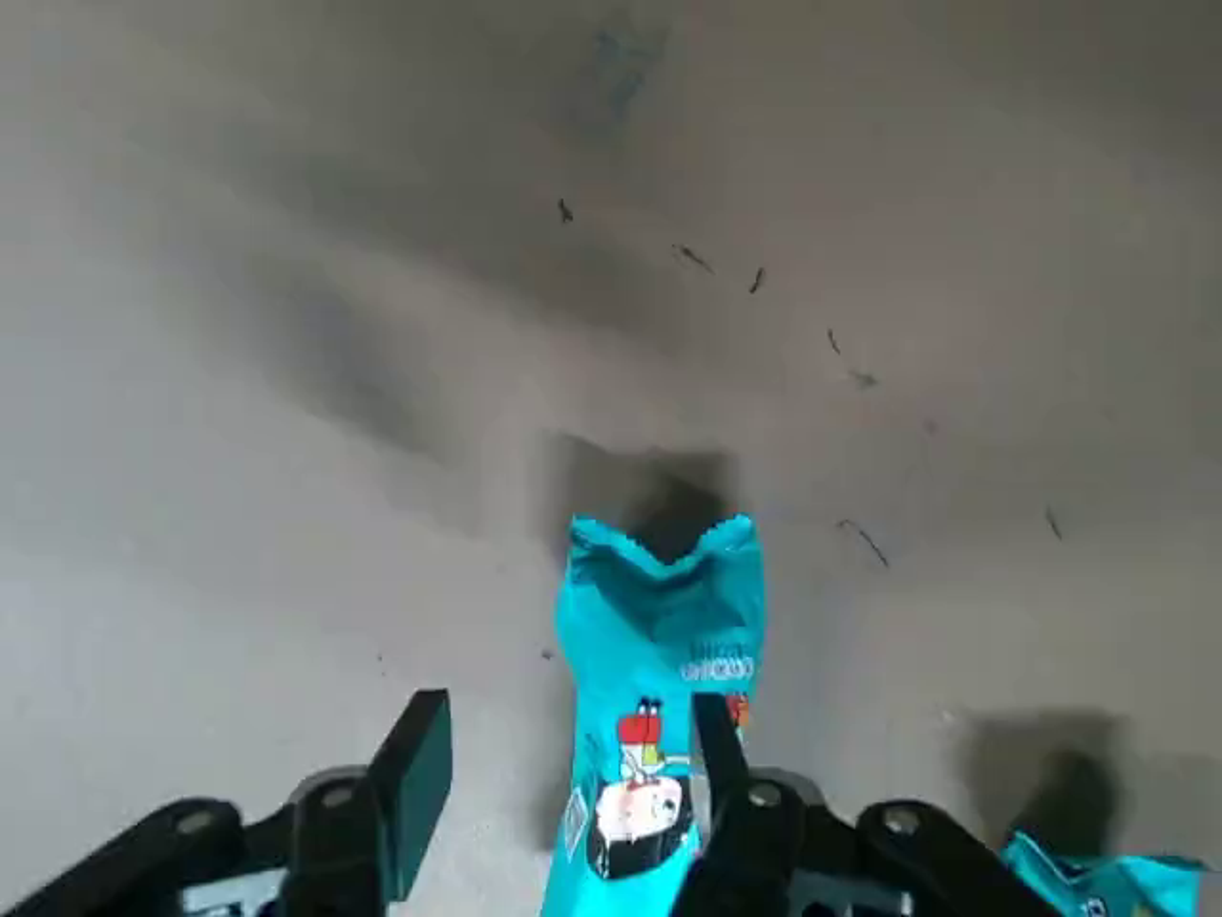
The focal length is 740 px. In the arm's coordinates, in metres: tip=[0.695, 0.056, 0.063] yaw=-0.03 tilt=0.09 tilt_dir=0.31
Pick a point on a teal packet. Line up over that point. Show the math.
Teal packet: at (655, 631)
Going straight down, the gripper lands at: (570, 680)
Gap right in the image ≈ 0.021 m
Gap up in the image ≈ 0.013 m
Image right, in the arm's axes = (cos(yaw), sin(yaw)) = (cos(-0.03), sin(-0.03)) = (1.000, -0.030)
Image up, in the arm's axes = (-sin(yaw), cos(yaw)) = (0.030, 1.000)
Move = gap right · image right + gap up · image up = 0.021 · (1.000, -0.030) + 0.013 · (0.030, 1.000) = (0.021, 0.012) m
New position = tip + move = (0.695, 0.056) + (0.021, 0.012) = (0.716, 0.068) m
Distance to move = √(0.021² + 0.012²) = 0.024 m
Lined up before moving (within 0.02 m)? 0.024 ≥ 0.02, so no
